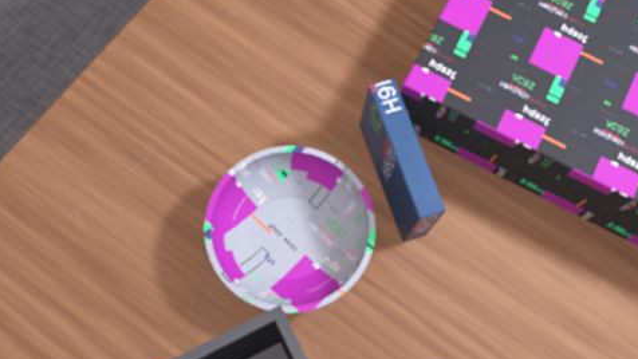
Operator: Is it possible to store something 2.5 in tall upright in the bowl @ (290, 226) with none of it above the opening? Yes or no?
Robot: No
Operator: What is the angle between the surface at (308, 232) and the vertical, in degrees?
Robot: Approx. 90°
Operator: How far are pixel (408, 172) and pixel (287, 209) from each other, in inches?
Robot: Approx. 3.5 in
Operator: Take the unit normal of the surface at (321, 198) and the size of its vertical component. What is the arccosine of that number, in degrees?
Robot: Approx. 40°
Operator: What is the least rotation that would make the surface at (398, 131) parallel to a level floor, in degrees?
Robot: Approx. 0°
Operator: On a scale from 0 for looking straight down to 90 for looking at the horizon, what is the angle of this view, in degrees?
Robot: Approx. 17°
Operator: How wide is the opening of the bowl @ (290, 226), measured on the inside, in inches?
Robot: Approx. 3.5 in
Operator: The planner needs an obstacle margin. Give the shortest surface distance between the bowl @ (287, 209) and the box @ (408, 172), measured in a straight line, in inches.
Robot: Approx. 0.6 in
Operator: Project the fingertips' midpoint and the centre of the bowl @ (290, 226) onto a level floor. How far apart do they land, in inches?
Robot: Approx. 4.3 in
